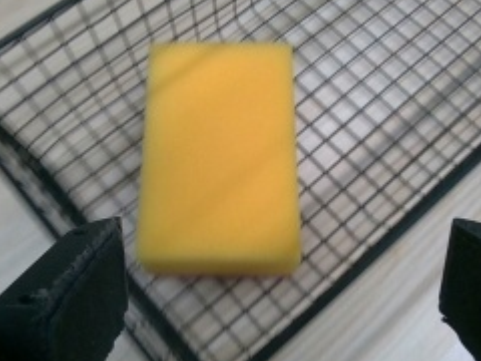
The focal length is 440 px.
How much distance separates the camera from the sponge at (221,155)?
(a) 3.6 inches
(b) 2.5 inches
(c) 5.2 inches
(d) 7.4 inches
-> d
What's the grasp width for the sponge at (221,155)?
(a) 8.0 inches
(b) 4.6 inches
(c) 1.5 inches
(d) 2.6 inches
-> d
